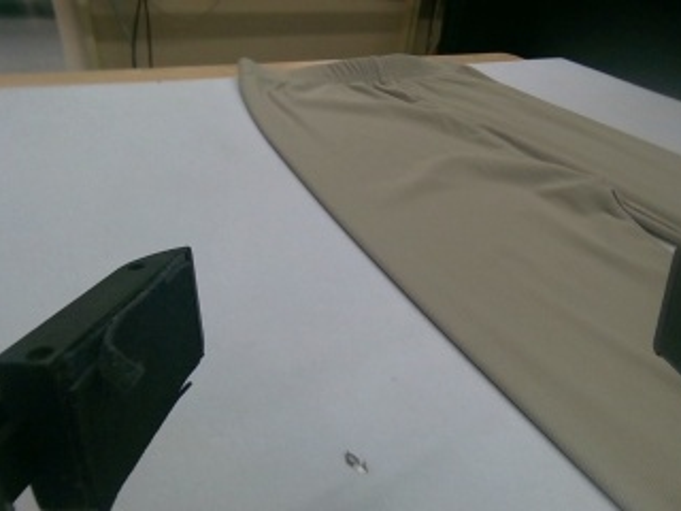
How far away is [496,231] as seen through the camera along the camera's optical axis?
0.863ft

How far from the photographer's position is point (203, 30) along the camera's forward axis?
1.478m

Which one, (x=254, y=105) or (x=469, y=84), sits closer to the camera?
(x=254, y=105)

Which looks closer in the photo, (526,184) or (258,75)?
(526,184)

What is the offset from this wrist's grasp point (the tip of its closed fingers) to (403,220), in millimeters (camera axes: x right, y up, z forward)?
(17, 22, 153)

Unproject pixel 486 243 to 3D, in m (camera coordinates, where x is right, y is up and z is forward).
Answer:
(0.082, 0.007, 0.252)

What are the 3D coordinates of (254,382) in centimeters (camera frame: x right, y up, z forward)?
(-3.0, -4.5, 16.8)

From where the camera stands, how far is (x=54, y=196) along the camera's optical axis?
0.251 metres

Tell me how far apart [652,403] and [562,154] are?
9.70 inches

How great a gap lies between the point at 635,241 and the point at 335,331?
20.2 centimetres

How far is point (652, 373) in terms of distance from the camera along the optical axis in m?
0.186

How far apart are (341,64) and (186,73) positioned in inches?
6.40

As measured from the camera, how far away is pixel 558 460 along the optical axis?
15.2 cm

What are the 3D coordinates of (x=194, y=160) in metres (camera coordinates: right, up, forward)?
(-0.091, 0.059, 0.298)

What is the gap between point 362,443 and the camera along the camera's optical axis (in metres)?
0.152

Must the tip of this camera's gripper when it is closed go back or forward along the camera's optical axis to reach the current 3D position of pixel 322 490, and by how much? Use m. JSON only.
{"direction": "forward", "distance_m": 0.029}

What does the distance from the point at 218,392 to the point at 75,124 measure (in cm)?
25.0

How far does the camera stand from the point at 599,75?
0.615m

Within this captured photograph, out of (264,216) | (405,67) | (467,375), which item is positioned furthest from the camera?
(405,67)

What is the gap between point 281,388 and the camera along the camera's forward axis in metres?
0.168

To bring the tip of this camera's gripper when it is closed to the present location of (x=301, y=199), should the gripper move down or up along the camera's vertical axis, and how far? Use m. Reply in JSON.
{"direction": "up", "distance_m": 0.035}

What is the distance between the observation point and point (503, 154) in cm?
35.5

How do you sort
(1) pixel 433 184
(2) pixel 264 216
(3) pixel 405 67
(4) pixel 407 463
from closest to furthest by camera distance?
1. (4) pixel 407 463
2. (2) pixel 264 216
3. (1) pixel 433 184
4. (3) pixel 405 67

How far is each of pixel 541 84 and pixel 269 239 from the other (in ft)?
1.523

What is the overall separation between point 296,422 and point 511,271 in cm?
13.9

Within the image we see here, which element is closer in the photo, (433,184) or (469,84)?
(433,184)

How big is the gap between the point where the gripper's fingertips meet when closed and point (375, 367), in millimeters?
80
